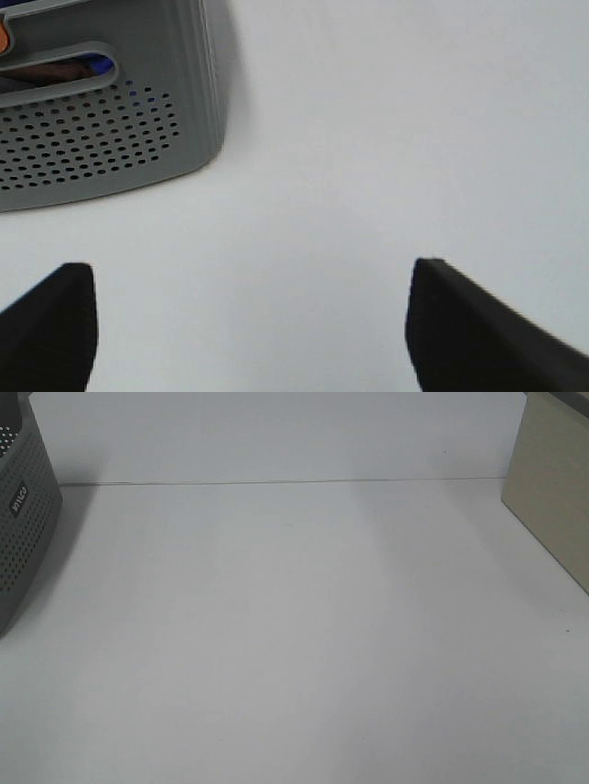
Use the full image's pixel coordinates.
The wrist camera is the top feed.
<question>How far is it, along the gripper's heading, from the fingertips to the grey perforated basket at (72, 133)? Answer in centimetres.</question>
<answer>26.4 cm forward.</answer>
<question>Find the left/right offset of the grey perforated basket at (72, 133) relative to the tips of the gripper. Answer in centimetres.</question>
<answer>From here, 11.9 cm left.</answer>
